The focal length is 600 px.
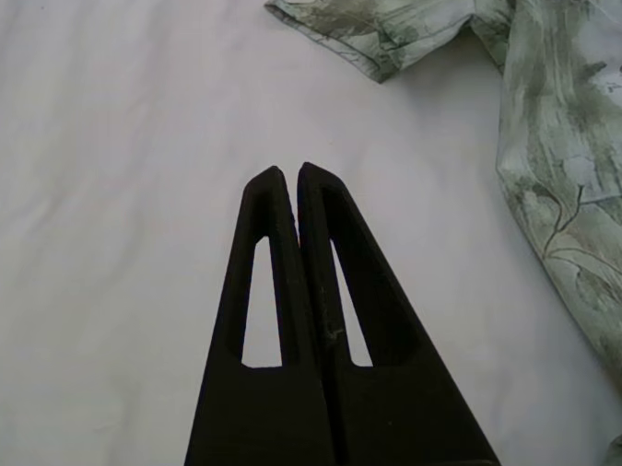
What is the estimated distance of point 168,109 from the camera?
397 millimetres

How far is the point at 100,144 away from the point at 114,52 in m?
0.091

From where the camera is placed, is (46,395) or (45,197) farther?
(45,197)

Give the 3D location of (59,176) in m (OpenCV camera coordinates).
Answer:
(-0.169, -0.038, 0.380)

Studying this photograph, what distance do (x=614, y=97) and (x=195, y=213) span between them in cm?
24.2

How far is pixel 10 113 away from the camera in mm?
417

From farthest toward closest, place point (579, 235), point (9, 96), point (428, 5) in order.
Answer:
point (9, 96)
point (428, 5)
point (579, 235)

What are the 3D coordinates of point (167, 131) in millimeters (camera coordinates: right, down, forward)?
(-97, -68, 386)

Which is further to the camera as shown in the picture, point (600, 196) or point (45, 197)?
point (45, 197)

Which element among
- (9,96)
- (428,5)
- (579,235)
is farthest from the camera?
(9,96)

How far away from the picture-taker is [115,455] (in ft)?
0.952

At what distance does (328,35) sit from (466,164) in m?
0.140

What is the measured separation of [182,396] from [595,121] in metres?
0.263

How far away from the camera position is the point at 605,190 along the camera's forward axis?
314mm

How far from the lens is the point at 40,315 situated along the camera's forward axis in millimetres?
330

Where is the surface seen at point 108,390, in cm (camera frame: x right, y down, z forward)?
(-10.8, 8.3, 30.5)

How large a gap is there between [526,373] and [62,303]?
246mm

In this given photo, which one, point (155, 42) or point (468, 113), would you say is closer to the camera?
point (468, 113)

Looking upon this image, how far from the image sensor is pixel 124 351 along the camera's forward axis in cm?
31.4

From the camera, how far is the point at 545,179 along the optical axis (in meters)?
0.319

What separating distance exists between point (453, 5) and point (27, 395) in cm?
32.3

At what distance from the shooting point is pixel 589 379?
278 millimetres

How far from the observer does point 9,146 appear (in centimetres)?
40.0
